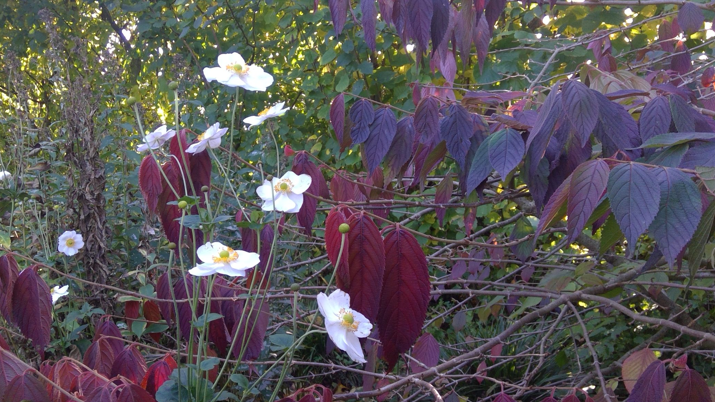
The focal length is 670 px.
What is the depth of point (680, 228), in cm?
48.4
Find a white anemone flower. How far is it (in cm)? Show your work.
Location: (344, 323)
Edge pixels: (323, 292), (364, 362)
Apparent size = sqrt((364 - 323)^2 + (362 - 292)^2) = 81 px
Actual size: about 6.5 cm
Depth = focal length * actual size / apparent size = 670 * 6.5 / 81 = 53.8 cm
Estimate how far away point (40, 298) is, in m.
0.701
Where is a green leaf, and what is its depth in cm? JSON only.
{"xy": [679, 138], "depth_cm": 54.7}
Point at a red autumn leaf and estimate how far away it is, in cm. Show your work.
Location: (402, 294)
Edge pixels: (391, 368), (405, 231)
Apparent size = sqrt((405 - 391)^2 + (368 - 231)^2) = 138 px
Actual size: about 11.0 cm
Depth = focal length * actual size / apparent size = 670 * 11.0 / 138 = 53.4 cm
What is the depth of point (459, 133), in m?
0.732
